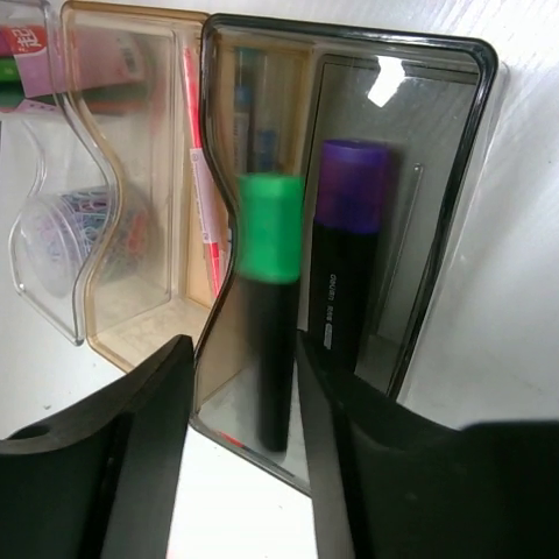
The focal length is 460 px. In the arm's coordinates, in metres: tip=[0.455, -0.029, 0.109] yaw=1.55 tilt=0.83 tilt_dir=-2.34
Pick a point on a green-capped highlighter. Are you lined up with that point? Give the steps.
Green-capped highlighter: at (268, 315)
Spot straight below the gripper: (334, 292)
Gap right in the picture ≈ -0.008 m
Gap up in the picture ≈ -0.001 m
Picture right, in the arm's axes = (cos(yaw), sin(yaw)) = (cos(1.55), sin(1.55)) = (0.021, 1.000)
Picture up, in the arm's axes = (-sin(yaw), cos(yaw)) = (-1.000, 0.021)
Move = gap right × picture right + gap up × picture up = -0.008 × (0.021, 1.000) + (-0.001) × (-1.000, 0.021) = (0.001, -0.008) m
New position = tip + move = (0.455, -0.029) + (0.001, -0.008) = (0.456, -0.037) m
Distance to move = √(0.001² + (-0.008)²) = 0.008 m
Lined up (within 0.02 m)? 0.008 < 0.02, so yes
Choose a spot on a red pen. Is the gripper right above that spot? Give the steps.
Red pen: at (198, 175)
Spot straight below the gripper: (334, 292)
Gap right in the picture ≈ -0.085 m
Gap up in the picture ≈ 0.041 m
Picture right, in the arm's axes = (cos(yaw), sin(yaw)) = (cos(1.55), sin(1.55)) = (0.021, 1.000)
Picture up, in the arm's axes = (-sin(yaw), cos(yaw)) = (-1.000, 0.021)
Move = gap right × picture right + gap up × picture up = -0.085 × (0.021, 1.000) + 0.041 × (-1.000, 0.021) = (-0.043, -0.084) m
New position = tip + move = (0.455, -0.029) + (-0.043, -0.084) = (0.412, -0.113) m
Distance to move = √((-0.043)² + (-0.084)²) = 0.094 m
Lined up (within 0.02 m)? 0.094 ≥ 0.02, so no
